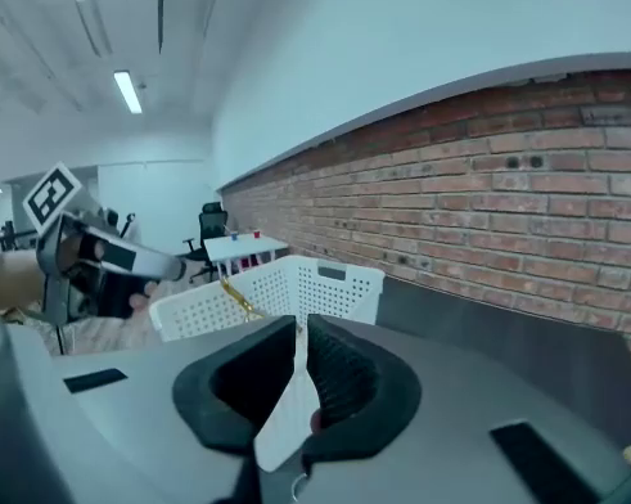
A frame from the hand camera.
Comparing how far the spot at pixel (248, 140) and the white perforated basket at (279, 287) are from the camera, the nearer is the white perforated basket at (279, 287).
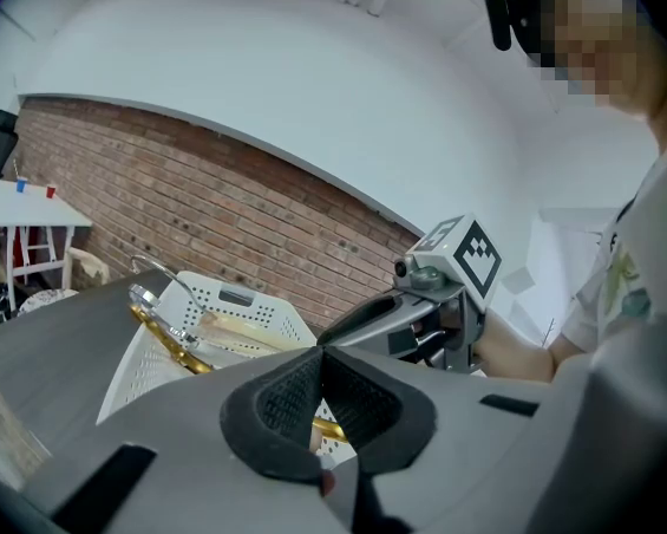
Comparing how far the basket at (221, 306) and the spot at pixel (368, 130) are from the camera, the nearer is the basket at (221, 306).
